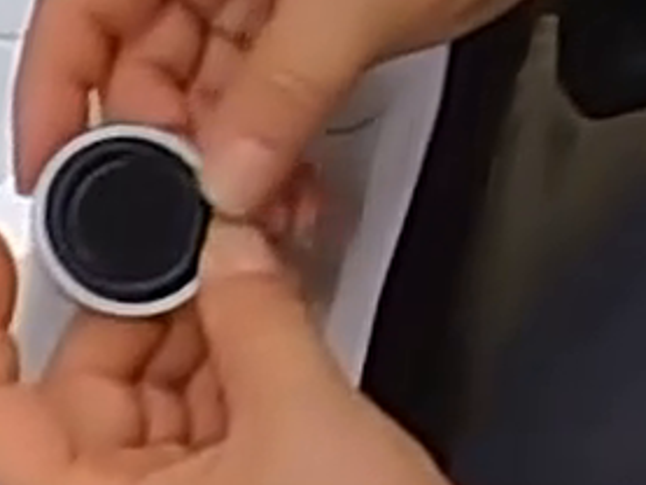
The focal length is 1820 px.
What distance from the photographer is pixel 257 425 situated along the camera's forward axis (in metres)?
0.344

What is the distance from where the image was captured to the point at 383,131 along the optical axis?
0.441 metres

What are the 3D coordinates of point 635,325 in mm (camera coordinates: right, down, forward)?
(89, 24, 537)

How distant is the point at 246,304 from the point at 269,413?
2.6 cm

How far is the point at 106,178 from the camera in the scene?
1.213ft

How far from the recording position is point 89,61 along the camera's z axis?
37.4 centimetres

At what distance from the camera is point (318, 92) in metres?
0.366

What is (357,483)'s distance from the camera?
343 mm

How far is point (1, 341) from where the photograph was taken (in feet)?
1.171

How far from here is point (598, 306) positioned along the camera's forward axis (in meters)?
0.553

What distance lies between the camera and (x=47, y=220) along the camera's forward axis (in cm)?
36.6

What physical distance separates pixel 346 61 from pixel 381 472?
0.270 ft

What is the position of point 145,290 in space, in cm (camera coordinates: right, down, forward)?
(-3.6, 1.0, 37.0)

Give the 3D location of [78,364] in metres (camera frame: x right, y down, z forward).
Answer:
(-0.050, 0.025, 0.370)
